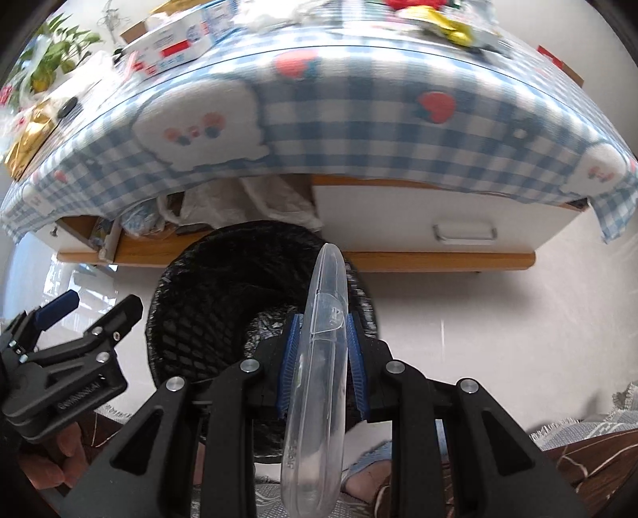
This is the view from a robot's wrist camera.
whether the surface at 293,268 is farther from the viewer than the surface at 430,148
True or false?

true

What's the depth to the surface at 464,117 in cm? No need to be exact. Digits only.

11

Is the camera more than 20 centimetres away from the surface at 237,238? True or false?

true

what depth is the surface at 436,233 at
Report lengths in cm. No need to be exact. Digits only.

30

